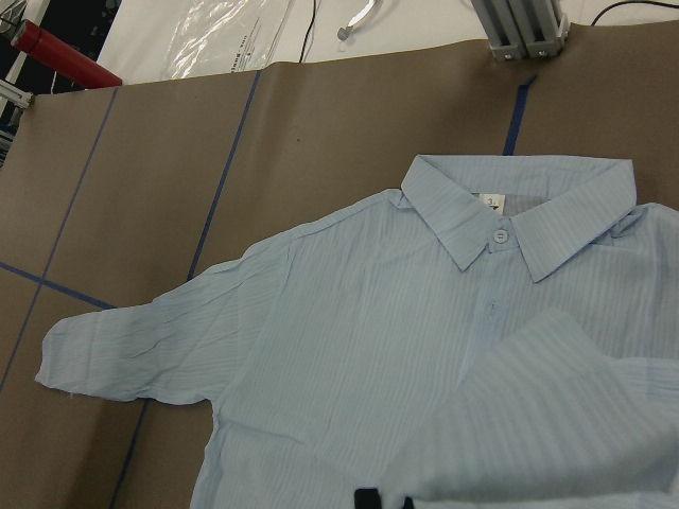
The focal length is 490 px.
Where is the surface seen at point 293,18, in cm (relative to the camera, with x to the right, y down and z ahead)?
(-7.5, -37.2, 77.8)

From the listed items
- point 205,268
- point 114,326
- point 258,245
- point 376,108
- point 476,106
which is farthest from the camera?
point 114,326

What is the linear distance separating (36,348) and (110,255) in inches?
8.71

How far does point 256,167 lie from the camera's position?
2.187ft

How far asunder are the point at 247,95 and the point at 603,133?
0.487m

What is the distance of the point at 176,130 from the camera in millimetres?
799

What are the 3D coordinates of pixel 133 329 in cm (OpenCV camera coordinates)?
(-29.6, 10.9, 70.0)

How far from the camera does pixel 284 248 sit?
59.1cm

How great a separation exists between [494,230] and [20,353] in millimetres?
838

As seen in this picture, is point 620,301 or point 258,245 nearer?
point 620,301

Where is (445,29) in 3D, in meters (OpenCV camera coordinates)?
(0.129, -0.277, 0.607)

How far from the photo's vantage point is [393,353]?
47.4 cm

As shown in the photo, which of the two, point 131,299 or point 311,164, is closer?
point 311,164

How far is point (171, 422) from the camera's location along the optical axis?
61.0 centimetres

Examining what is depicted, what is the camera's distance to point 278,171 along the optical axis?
2.103 ft

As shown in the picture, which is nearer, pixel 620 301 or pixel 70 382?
pixel 620 301

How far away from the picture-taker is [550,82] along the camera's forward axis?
0.471m

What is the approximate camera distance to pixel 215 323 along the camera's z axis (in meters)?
0.617

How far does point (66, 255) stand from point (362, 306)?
0.631 metres

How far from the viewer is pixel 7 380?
2.818 ft

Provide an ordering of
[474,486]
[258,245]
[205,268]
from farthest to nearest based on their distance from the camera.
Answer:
1. [205,268]
2. [258,245]
3. [474,486]

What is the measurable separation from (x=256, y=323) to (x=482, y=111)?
0.344 m

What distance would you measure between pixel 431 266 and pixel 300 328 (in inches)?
6.42
